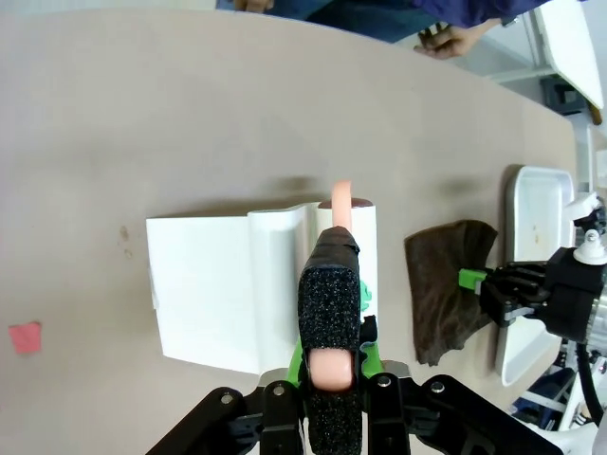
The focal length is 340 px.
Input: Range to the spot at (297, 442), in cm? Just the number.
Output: 7.4
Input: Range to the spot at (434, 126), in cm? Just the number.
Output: 35.7
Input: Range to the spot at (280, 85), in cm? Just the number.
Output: 27.4
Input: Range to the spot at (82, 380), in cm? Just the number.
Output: 20.3
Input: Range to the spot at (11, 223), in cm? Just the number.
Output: 17.1
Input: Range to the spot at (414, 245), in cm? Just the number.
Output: 35.3
